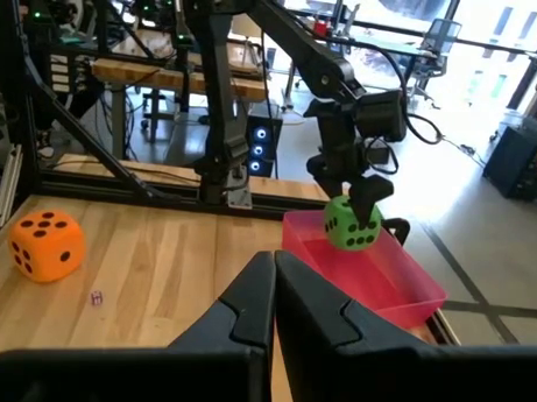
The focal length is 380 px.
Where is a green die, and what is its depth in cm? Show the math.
Pixel: (352, 234)
Edge pixels: (325, 223), (381, 223)
Size in pixels = 381 - 325 = 56 px
True size ≈ 9.7 cm
Depth = focal length · true size / size in pixels = 380 · 9.7 / 56 = 65.8 cm
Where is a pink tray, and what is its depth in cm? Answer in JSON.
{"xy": [377, 274], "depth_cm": 70.7}
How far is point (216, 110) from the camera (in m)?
0.693
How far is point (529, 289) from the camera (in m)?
2.133
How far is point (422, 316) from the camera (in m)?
0.587
